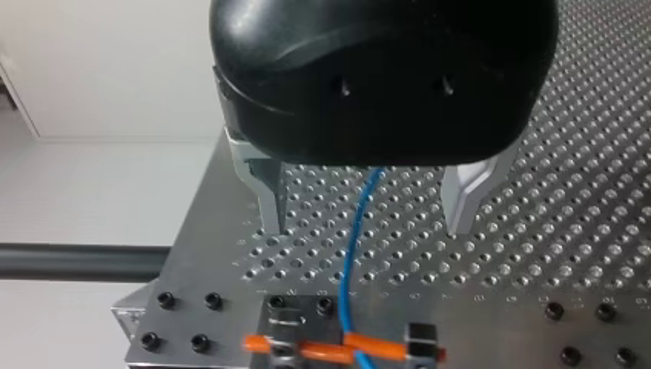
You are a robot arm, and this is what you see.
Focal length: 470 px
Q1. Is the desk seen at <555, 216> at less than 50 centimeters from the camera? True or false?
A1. True

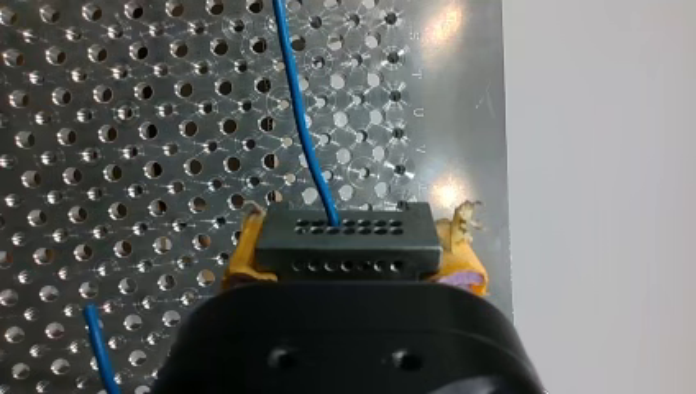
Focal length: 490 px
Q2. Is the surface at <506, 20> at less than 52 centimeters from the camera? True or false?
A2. True

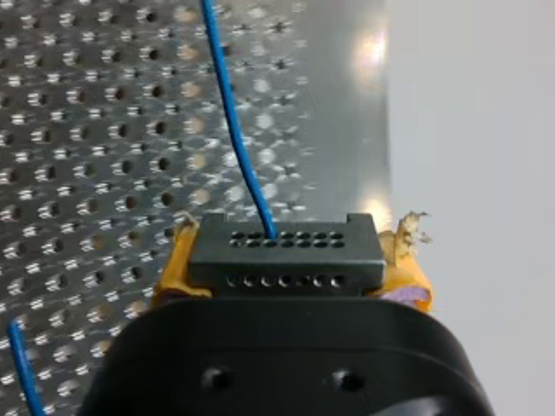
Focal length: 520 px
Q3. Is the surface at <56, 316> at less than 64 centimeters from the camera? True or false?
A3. True

